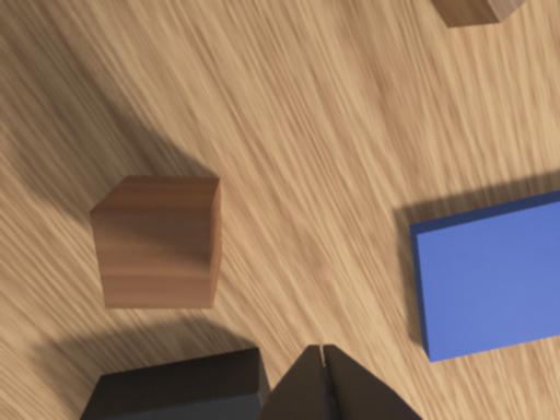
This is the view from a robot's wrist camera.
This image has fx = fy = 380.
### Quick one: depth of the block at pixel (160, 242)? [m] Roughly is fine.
Roughly 0.12 m

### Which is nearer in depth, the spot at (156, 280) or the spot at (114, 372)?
The spot at (156, 280)

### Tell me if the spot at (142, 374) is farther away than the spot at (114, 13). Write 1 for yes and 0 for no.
1

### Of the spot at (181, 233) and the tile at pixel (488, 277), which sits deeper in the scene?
The tile at pixel (488, 277)

